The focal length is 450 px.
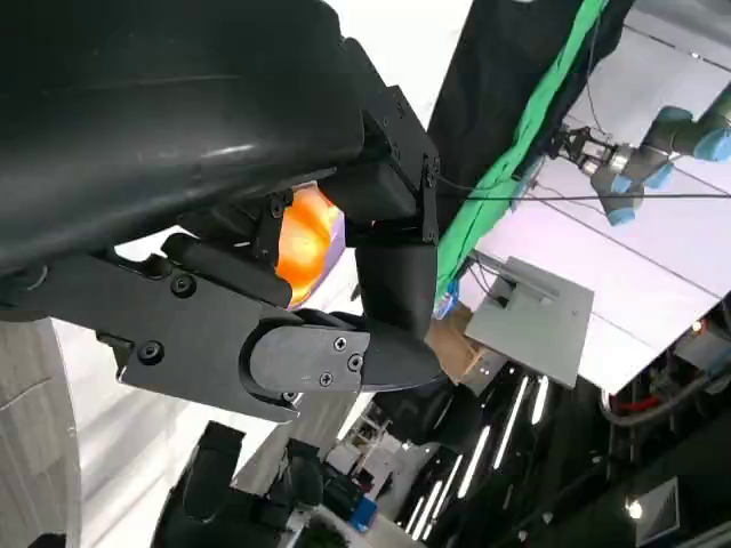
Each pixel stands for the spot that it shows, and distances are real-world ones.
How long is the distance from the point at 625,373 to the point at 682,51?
145.5cm

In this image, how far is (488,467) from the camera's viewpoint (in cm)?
540.2

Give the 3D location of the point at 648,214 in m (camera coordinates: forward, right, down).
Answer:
(1.935, 1.200, -0.270)

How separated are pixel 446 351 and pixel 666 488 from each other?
2.355m

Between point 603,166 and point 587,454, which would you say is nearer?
point 603,166

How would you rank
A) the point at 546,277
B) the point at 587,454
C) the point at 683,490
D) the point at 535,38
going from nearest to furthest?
the point at 535,38 → the point at 546,277 → the point at 683,490 → the point at 587,454

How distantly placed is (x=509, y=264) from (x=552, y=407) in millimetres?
4100

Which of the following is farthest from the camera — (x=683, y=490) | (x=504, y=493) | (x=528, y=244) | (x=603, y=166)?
(x=504, y=493)

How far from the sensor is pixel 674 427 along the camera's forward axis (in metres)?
3.491

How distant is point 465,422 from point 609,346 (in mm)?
805

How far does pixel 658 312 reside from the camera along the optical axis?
6.722 feet

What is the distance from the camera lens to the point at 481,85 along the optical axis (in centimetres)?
77.1

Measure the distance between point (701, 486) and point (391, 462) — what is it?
3.946m

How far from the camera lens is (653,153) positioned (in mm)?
1094

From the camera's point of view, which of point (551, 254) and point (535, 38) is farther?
point (551, 254)

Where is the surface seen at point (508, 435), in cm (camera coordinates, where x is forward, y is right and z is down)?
(533.9, 163.4, 191.1)

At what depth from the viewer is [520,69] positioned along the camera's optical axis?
741 mm

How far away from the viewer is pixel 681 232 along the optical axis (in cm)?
189.4

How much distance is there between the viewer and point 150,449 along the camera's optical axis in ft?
1.263

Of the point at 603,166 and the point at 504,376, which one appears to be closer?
the point at 603,166

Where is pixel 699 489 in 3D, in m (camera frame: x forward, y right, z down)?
(2.582, 1.905, 1.246)

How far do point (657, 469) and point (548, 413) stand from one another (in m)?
2.218

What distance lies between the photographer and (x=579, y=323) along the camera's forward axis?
1478 mm
